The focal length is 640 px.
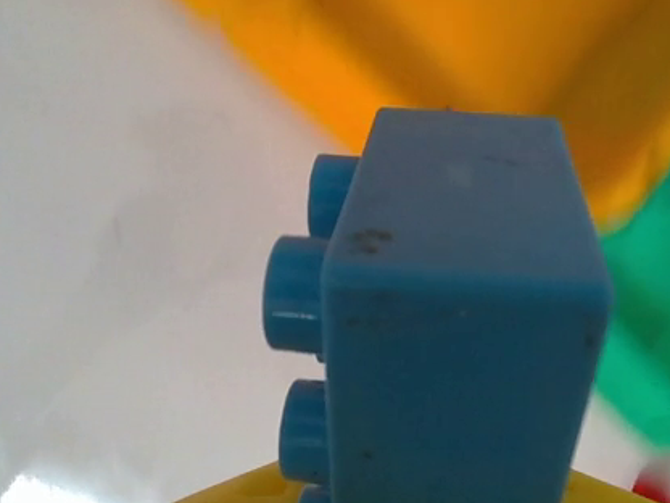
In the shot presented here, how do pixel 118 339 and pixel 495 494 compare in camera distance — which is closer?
pixel 495 494

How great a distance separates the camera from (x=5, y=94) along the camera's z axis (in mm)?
214

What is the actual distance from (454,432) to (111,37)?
20.7 centimetres

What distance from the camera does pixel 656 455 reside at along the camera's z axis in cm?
29.8

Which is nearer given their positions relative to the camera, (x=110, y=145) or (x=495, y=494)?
(x=495, y=494)

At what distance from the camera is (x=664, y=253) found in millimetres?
276

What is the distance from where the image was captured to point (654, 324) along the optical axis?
0.920ft

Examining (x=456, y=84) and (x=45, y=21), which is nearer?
(x=45, y=21)

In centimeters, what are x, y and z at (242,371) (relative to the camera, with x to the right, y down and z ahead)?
(-3.5, 4.6, 24.7)

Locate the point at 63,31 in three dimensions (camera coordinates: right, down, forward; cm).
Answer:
(-8.7, -7.1, 21.4)

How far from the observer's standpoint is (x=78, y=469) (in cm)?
24.0

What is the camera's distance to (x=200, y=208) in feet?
0.764

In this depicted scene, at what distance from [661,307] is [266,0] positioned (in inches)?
8.65

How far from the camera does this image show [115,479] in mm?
243

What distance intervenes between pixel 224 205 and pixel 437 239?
19.4 centimetres

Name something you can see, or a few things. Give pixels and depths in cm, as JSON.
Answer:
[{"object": "blue brick", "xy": [458, 350], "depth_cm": 4.5}]

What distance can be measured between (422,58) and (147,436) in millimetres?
174

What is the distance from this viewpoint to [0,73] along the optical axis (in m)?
0.213
